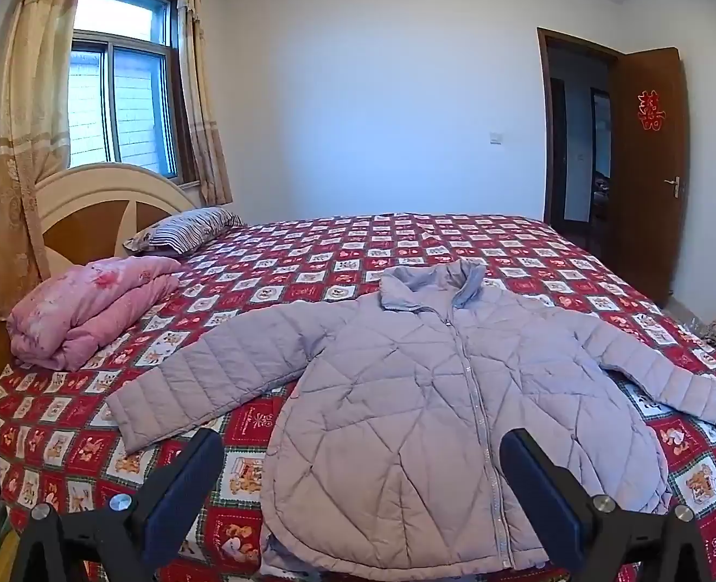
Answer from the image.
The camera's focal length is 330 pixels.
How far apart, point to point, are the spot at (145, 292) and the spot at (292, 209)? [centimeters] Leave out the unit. 165.8
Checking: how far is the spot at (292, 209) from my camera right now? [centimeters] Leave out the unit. 236.7
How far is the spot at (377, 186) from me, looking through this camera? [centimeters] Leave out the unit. 229.5
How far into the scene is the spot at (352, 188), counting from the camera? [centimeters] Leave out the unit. 230.1
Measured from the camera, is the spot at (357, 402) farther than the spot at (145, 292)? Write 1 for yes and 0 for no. 0
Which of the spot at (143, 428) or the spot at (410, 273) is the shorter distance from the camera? spot at (143, 428)
